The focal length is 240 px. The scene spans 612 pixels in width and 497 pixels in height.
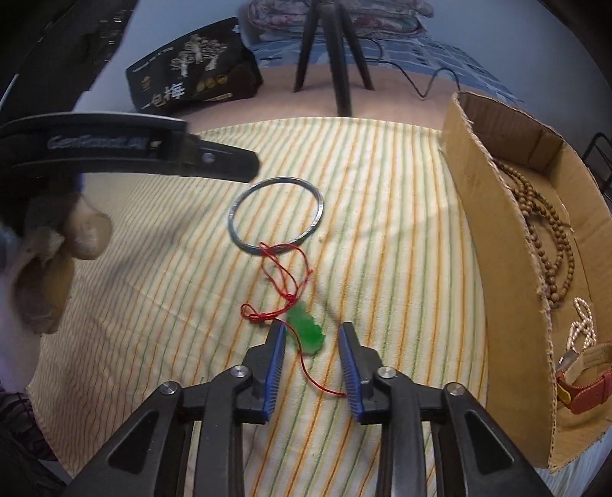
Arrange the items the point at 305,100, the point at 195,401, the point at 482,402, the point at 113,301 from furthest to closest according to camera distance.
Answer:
the point at 305,100 → the point at 113,301 → the point at 482,402 → the point at 195,401

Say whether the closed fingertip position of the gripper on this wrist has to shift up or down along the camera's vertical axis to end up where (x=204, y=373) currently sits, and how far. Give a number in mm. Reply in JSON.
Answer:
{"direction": "down", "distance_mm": 28}

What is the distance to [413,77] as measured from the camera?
28.8cm

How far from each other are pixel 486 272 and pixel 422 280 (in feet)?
0.141

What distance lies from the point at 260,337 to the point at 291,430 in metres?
0.056

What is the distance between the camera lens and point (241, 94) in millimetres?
285

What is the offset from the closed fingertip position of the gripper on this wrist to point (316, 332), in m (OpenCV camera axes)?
(0.004, -0.001, -0.006)

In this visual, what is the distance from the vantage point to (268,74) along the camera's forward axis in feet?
1.123

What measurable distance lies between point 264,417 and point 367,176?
0.172 m

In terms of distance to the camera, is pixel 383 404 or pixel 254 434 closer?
pixel 383 404

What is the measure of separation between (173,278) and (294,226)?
0.096 meters

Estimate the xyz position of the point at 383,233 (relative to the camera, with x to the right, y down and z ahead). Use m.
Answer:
(0.049, -0.020, 0.146)

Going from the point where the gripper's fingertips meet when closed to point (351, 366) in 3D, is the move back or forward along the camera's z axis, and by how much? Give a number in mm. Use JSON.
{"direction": "back", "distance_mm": 44}

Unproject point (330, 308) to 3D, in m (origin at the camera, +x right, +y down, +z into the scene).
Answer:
(0.013, 0.024, 0.130)

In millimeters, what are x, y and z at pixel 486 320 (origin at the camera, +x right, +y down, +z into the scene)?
(110, 34, 111)

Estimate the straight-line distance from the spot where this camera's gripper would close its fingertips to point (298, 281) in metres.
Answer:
0.029

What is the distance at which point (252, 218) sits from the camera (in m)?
0.166

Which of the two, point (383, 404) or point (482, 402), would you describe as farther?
point (482, 402)

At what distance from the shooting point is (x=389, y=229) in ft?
0.482

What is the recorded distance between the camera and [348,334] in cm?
10.9

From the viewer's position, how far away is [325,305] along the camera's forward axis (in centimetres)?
13.1

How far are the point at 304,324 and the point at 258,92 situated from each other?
14.52 inches

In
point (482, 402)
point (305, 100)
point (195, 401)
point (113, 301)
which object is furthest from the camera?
point (305, 100)

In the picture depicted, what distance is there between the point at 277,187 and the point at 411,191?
0.342 feet

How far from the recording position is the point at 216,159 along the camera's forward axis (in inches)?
3.75

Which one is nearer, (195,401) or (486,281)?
(195,401)

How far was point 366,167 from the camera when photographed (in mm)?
176
